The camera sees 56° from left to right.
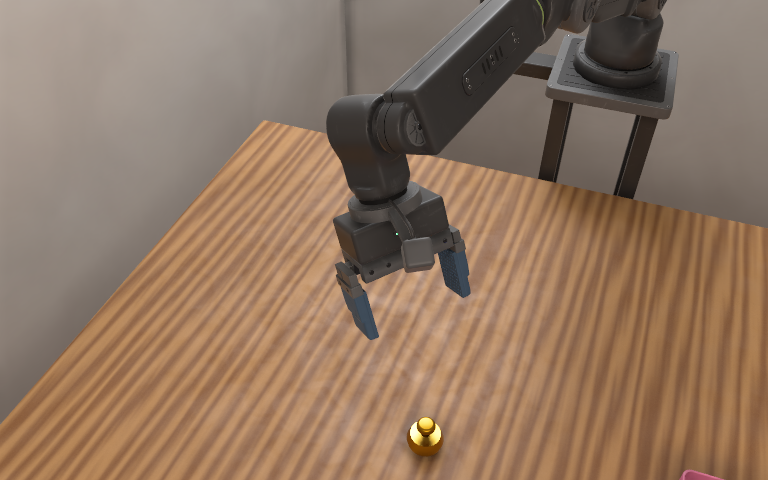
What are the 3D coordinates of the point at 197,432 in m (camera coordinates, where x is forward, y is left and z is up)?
(0.852, 0.222, -0.229)

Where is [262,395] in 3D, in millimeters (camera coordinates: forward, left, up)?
(891, 151, -194)

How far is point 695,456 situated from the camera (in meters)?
0.83

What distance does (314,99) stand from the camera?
209.0cm

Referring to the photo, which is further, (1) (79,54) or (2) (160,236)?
(2) (160,236)

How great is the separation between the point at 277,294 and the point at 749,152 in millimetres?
1571

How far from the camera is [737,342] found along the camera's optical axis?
957 millimetres

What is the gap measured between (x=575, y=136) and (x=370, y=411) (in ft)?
4.96

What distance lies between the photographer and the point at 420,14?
207.5 cm

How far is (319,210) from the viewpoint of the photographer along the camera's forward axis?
1.15m

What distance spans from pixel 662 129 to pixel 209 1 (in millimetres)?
1311

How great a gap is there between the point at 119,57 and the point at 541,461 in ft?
3.07

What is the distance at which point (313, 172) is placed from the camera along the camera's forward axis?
1.22 meters

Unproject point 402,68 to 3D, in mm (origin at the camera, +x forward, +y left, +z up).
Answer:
(2214, -57, 531)

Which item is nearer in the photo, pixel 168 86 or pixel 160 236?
pixel 168 86

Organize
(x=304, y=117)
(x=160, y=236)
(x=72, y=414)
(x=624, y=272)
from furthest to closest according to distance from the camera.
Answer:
(x=304, y=117), (x=160, y=236), (x=624, y=272), (x=72, y=414)

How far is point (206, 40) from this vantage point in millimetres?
1466

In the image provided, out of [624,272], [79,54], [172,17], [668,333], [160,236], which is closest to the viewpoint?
[668,333]

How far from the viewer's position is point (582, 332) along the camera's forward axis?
38.11 inches

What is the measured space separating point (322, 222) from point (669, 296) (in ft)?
1.73

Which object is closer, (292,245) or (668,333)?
(668,333)

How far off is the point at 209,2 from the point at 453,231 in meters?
0.98

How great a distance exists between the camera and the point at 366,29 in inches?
85.35
